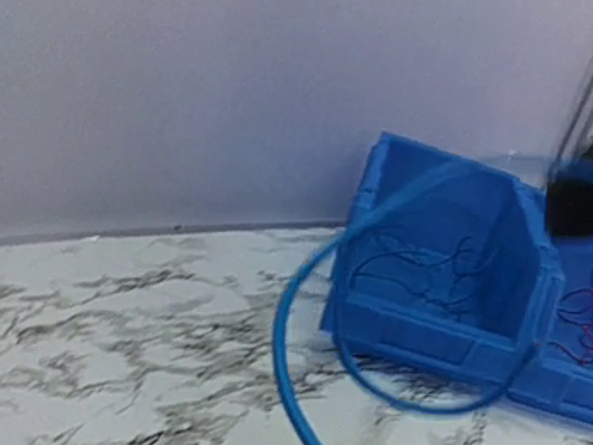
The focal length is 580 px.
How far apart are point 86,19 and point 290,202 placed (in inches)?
11.39

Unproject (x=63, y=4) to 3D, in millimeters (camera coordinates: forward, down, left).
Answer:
(410, -173, 184)

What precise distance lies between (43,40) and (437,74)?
0.41 metres

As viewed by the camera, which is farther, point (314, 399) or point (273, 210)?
point (273, 210)

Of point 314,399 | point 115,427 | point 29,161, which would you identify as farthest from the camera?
point 29,161

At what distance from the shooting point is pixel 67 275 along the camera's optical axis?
1.438 ft

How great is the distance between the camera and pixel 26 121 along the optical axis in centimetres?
44.3

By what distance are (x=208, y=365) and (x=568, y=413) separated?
28.9 centimetres

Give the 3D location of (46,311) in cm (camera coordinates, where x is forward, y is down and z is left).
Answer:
(39.7, 6.0, 18.6)

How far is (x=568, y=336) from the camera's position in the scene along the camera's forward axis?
53.0 cm

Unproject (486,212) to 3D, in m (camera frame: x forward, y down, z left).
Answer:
(0.577, -0.013, -0.197)

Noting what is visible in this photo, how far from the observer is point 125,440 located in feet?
1.03

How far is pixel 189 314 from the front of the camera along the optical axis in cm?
43.4

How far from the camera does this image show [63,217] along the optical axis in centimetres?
50.2

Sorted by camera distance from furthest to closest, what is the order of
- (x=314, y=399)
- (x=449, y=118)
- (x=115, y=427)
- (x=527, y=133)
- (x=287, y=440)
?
(x=527, y=133), (x=449, y=118), (x=314, y=399), (x=287, y=440), (x=115, y=427)

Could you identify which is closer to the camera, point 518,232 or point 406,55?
point 518,232

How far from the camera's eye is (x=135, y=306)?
426mm

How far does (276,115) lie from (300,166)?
6.8cm

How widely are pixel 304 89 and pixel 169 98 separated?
0.437 feet

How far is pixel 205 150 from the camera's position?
1.769 ft

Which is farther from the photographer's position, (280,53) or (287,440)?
(280,53)

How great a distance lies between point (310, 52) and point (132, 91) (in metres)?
0.17

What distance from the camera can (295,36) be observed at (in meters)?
0.52
